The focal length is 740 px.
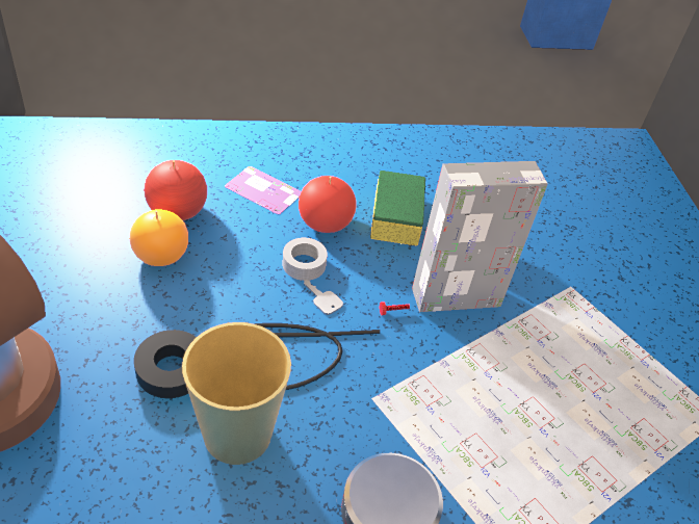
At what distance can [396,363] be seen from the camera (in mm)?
770

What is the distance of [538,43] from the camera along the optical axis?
8.751 feet

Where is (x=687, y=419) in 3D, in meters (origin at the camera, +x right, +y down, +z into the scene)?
(0.344, 0.161, 0.759)

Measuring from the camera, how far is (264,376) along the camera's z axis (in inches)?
26.48

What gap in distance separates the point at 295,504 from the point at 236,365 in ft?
0.44

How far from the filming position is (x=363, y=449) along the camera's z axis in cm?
69.5

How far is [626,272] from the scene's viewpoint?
903 mm

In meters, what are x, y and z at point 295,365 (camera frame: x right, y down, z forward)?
(-0.055, 0.106, 0.755)

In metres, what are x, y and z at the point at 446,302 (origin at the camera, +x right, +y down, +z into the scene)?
(0.107, 0.044, 0.817)

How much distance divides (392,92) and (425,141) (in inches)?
54.64

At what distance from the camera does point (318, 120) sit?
2.23 m

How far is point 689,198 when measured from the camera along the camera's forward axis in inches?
40.18

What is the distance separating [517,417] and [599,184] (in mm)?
423

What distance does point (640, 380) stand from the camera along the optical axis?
78.9cm

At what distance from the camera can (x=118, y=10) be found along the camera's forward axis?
2.56 meters

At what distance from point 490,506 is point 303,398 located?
0.662 feet

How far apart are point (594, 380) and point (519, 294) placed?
5.13 inches
